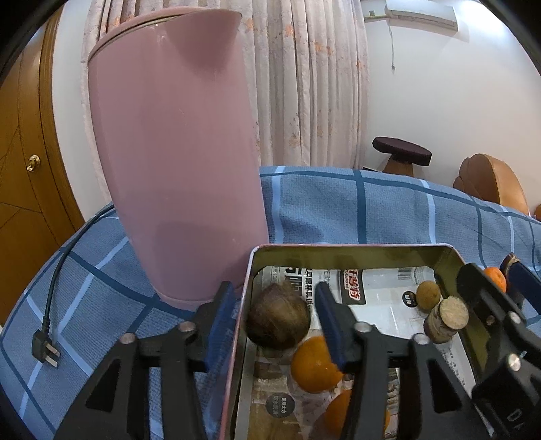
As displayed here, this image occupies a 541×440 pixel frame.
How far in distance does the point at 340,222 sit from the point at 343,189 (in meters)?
0.041

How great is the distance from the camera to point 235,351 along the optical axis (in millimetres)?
96

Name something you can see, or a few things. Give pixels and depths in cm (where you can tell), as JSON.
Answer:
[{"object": "tall pink kettle", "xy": [176, 152], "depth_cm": 10.1}, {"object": "brown fuzzy fruit", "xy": [277, 316]}, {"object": "metal tin tray", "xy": [446, 259], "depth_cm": 15.7}]

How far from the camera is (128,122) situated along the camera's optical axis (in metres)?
0.082

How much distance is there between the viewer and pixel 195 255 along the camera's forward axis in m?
0.141

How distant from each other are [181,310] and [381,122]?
2621mm

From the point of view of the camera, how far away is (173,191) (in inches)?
4.44

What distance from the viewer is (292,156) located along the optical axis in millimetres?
1254

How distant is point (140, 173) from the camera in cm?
10.1

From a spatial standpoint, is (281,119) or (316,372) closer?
(316,372)

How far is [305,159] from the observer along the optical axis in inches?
55.69

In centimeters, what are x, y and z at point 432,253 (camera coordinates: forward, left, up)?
(16.2, -16.1, -2.0)

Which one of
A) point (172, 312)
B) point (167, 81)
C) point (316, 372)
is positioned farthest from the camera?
point (172, 312)

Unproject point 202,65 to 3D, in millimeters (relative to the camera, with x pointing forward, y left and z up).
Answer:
(81, 38, 91)

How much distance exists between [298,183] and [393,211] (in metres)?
0.123

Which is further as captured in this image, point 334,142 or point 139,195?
point 334,142

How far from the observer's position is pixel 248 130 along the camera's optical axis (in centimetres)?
13.7

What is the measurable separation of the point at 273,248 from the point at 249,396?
114 millimetres
